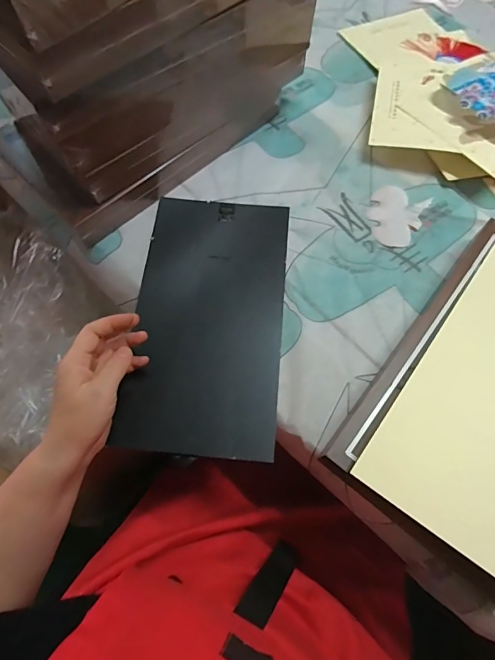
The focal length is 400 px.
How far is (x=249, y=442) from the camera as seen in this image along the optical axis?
0.413 m

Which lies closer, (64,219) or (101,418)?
(101,418)

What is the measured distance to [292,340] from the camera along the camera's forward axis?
45.6 cm

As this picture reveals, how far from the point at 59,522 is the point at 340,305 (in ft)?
1.201

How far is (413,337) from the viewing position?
16.62 inches

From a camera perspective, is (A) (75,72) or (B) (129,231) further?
(B) (129,231)

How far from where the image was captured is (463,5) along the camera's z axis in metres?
0.733

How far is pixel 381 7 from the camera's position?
726 mm

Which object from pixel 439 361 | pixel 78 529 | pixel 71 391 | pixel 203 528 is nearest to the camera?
pixel 71 391

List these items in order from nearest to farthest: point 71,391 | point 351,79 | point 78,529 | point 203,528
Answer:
1. point 71,391
2. point 203,528
3. point 78,529
4. point 351,79

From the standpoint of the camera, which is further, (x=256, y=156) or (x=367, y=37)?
(x=367, y=37)

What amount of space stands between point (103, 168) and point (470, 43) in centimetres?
65.7

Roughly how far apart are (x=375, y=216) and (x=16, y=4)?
421mm

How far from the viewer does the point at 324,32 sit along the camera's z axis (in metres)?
0.694

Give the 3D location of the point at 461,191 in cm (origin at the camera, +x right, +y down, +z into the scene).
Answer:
(29.4, -19.1, 55.5)

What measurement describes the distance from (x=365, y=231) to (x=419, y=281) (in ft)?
0.305

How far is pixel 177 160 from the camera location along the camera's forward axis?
1.713 ft

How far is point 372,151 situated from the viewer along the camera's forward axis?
0.574 meters

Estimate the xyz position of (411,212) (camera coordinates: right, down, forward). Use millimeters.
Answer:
(217, -156, 534)

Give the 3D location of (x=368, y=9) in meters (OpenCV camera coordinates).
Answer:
(0.217, -0.576, 0.726)

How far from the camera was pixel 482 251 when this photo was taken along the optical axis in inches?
18.25

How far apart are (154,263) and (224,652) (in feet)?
1.276

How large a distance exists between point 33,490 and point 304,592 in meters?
0.316
